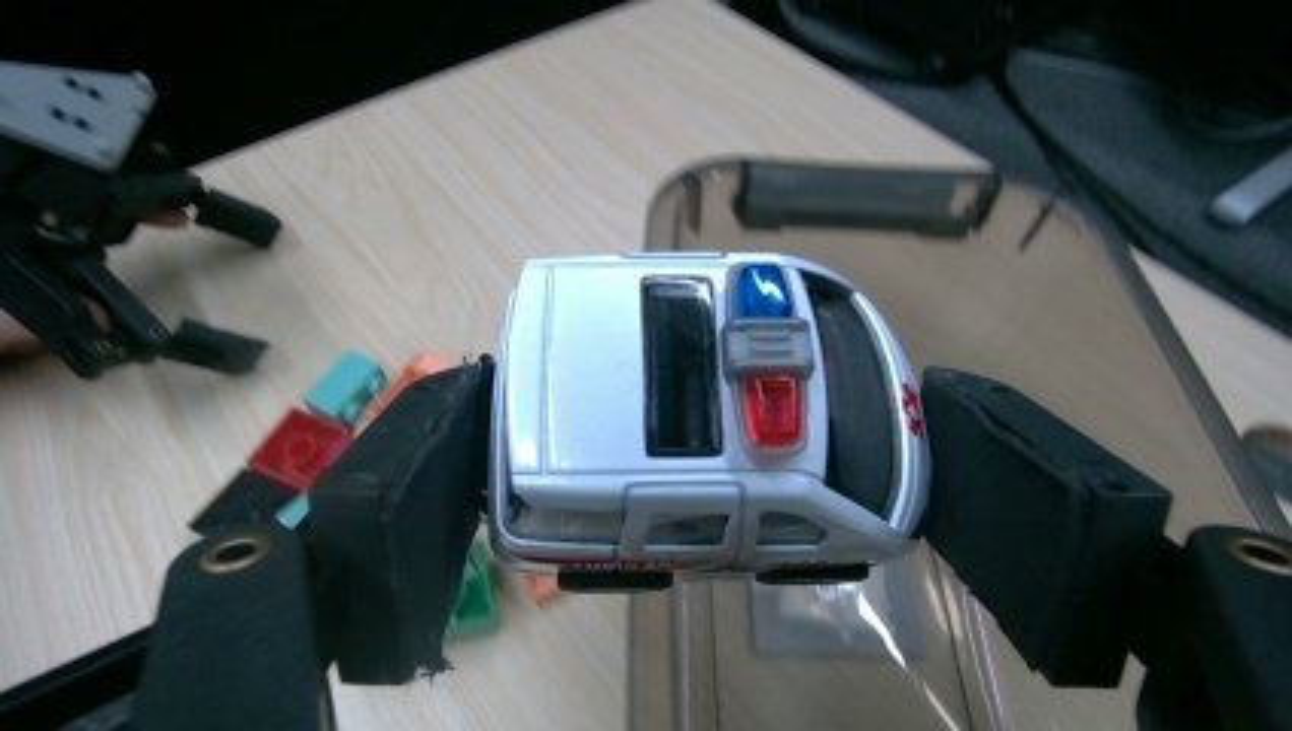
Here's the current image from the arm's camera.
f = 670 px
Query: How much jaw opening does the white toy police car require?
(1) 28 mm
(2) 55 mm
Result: (2)
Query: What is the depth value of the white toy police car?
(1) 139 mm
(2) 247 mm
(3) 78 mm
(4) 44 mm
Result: (3)
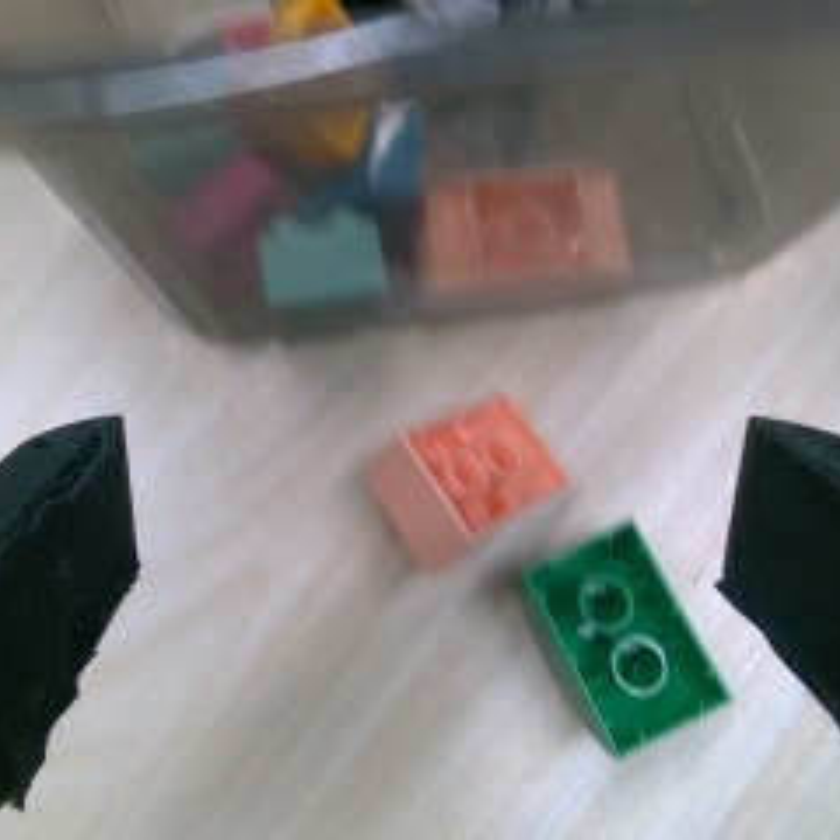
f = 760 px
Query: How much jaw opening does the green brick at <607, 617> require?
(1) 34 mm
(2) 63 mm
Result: (1)
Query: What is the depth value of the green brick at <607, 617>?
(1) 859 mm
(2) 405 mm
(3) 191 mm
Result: (3)
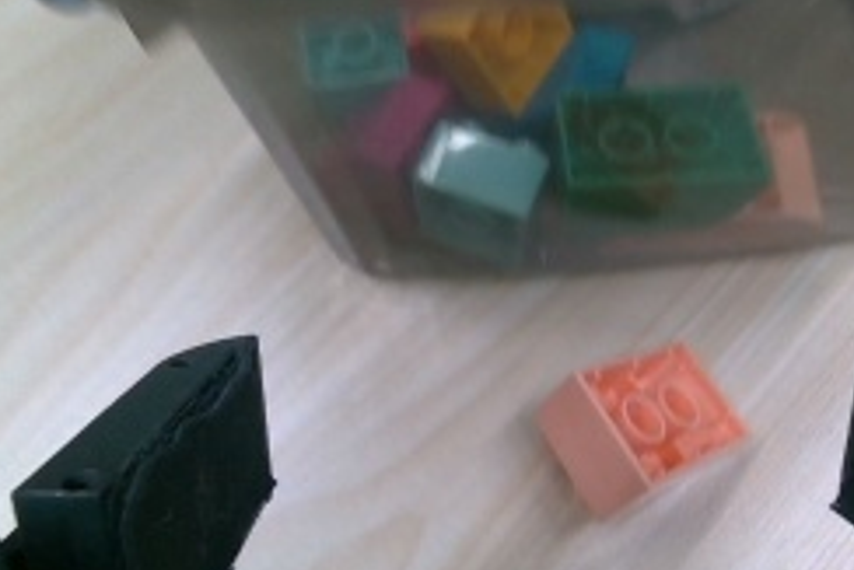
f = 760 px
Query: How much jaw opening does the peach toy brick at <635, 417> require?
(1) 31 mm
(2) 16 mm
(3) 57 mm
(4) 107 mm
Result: (1)
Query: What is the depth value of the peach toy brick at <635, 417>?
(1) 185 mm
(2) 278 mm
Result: (1)
